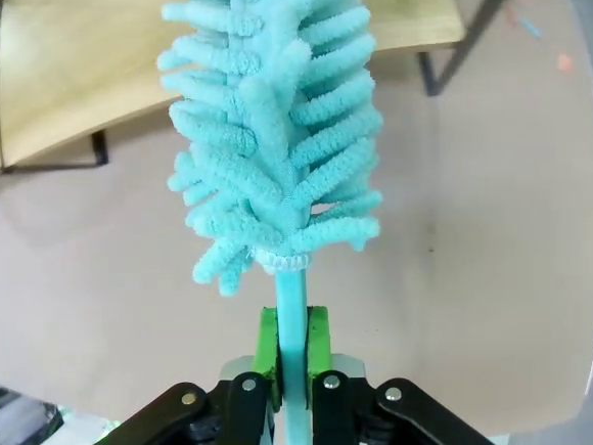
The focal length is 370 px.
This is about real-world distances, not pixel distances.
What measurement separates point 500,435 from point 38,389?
82.6 centimetres

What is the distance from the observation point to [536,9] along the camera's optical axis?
29.6 centimetres

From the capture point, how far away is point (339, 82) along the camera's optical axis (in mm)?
104

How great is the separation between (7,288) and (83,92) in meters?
0.526

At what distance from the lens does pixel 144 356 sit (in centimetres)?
47.9

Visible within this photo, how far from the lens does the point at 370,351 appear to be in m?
0.402

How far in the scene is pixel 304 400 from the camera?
12.3 cm

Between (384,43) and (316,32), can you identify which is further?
(384,43)

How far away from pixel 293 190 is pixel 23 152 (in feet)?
1.017

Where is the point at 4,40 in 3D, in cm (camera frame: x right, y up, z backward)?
(-30.1, 19.2, -26.3)

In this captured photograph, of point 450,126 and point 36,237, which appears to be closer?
point 450,126

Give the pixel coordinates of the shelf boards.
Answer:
(73,71)

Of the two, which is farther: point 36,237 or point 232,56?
point 36,237

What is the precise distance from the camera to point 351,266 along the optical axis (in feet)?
1.280

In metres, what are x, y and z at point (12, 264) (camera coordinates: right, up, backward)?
(-0.506, -0.072, -0.522)

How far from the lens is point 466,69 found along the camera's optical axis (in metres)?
0.328

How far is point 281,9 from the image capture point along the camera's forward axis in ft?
0.297

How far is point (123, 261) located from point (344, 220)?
430mm
